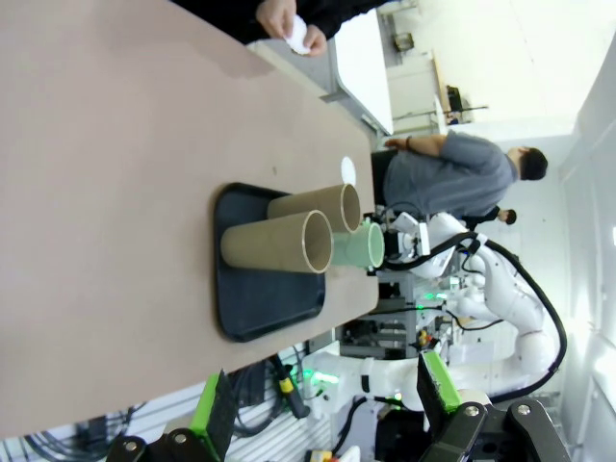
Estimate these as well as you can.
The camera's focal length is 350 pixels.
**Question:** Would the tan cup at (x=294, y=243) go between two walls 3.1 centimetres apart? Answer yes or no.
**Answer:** No.

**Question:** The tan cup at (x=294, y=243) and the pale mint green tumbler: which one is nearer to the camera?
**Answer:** The tan cup.

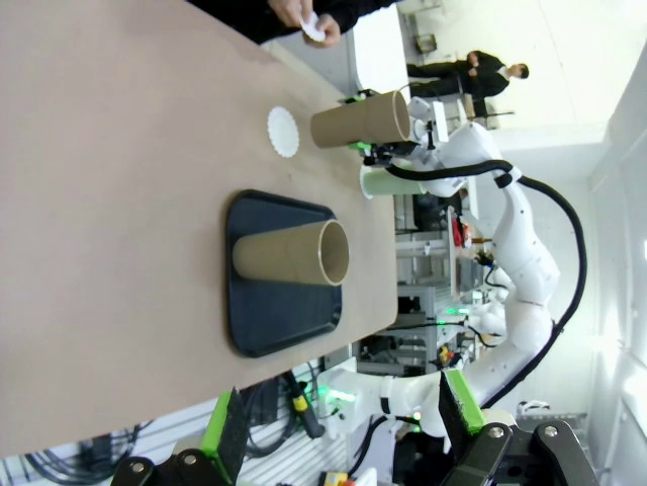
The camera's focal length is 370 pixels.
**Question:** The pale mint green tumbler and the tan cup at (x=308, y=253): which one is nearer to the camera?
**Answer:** The tan cup.

